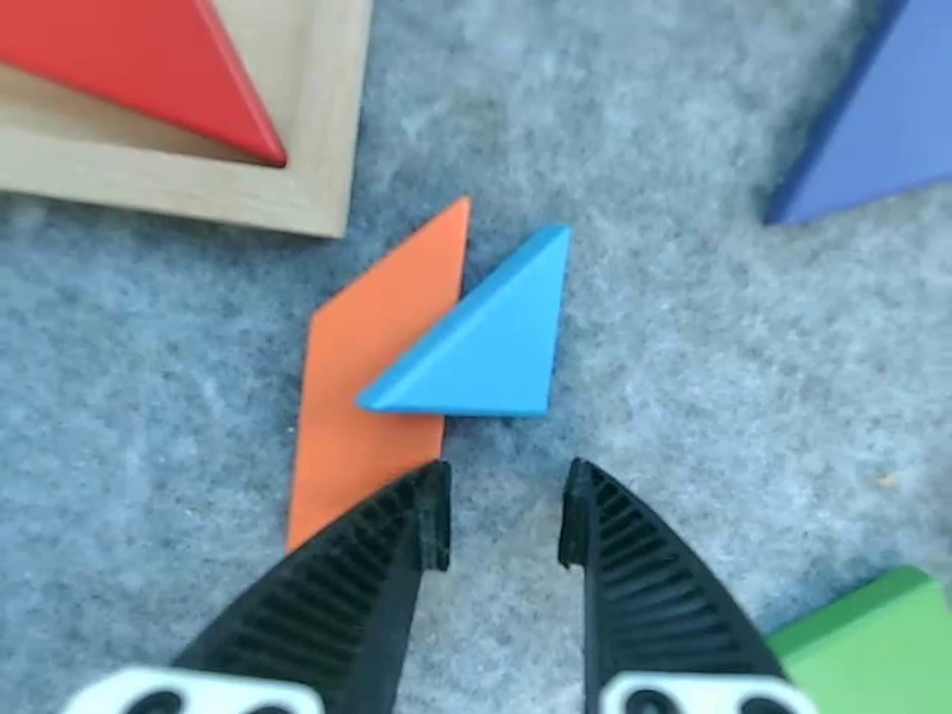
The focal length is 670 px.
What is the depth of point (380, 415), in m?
0.12
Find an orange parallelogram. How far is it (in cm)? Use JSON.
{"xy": [345, 365], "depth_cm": 11.6}
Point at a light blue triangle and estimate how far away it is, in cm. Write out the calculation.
Location: (484, 342)
Edges: (456, 307), (548, 405)
Apparent span = √((548 − 456)² + (405 − 307)²) = 134 px
Actual span ≈ 2.4 cm
Distance from the camera = focal length × actual span ÷ apparent span = 670 × 2.4 ÷ 134 = 12.0 cm
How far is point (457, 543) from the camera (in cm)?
12.9
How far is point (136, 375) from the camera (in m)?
0.12
